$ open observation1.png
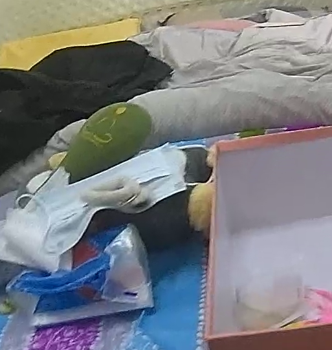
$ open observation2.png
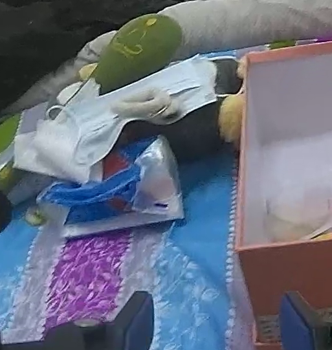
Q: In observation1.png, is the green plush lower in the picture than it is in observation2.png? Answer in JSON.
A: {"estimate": "yes"}
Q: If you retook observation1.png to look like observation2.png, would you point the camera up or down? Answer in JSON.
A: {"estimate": "down"}
